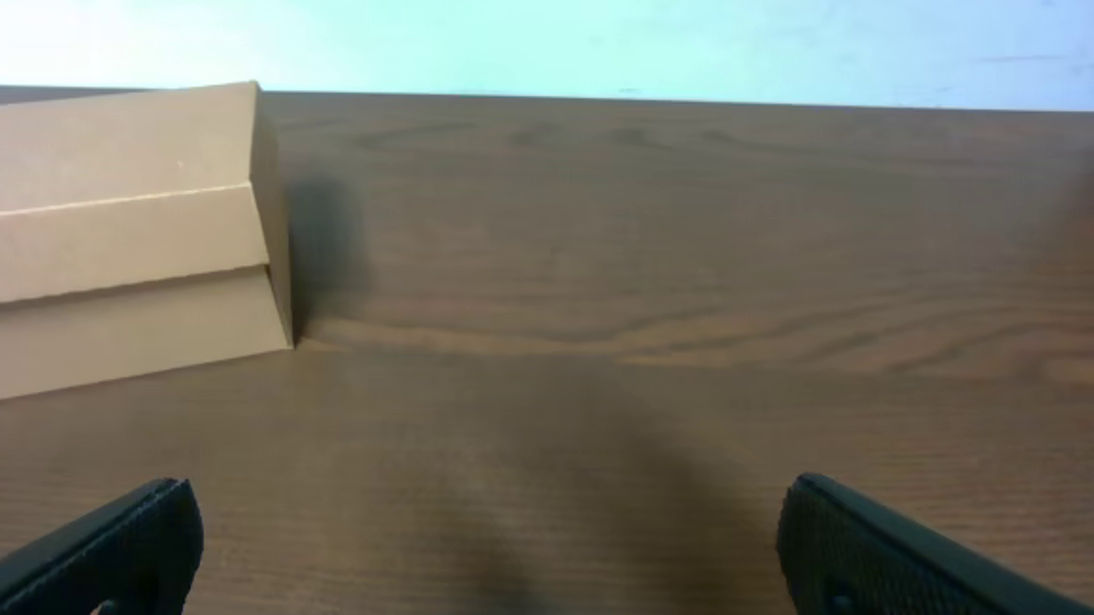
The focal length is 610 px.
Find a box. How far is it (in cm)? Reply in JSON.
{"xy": [89, 219], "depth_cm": 25.3}
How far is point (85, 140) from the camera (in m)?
0.30
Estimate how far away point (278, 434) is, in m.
0.29
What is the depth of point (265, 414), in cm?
29.7
